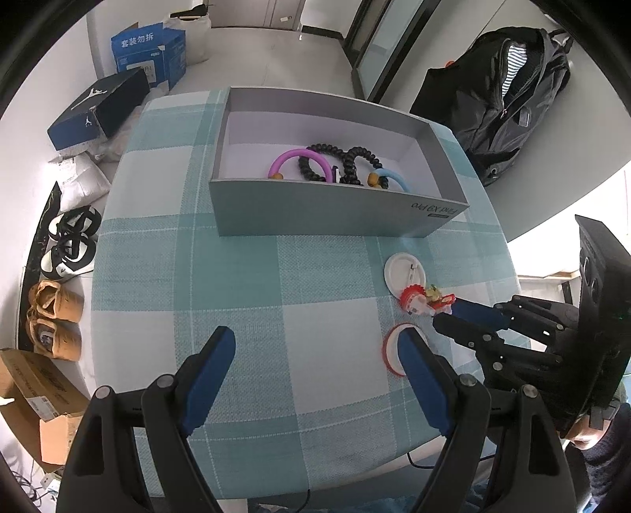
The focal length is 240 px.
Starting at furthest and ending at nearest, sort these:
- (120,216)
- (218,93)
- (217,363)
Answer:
(218,93), (120,216), (217,363)

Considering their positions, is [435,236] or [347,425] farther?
[435,236]

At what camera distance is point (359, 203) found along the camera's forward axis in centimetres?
14.4

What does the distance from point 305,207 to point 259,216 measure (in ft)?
0.097

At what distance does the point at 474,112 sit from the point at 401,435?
482 mm

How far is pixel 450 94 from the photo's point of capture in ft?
1.037

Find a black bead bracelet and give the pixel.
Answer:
(347, 158)

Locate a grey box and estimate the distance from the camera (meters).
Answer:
(323, 213), 0.152 meters

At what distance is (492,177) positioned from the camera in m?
0.342

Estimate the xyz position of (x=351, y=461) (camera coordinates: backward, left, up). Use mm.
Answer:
(-134, -26, -138)

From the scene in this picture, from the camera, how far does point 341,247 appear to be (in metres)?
0.186

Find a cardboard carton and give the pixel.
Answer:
(36,399)

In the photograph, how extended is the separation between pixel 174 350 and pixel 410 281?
0.183 metres

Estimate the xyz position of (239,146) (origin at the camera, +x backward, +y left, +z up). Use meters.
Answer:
(-0.188, 0.067, 0.108)

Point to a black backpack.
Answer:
(509, 87)

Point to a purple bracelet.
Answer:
(293, 153)

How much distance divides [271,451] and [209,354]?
9.5 cm

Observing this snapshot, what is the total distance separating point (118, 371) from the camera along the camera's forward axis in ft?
0.367

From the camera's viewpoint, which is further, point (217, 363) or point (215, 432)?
point (215, 432)

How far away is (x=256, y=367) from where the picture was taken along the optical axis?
14.2 centimetres

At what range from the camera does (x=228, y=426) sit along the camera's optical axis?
0.407 feet

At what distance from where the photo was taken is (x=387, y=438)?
5.71 inches
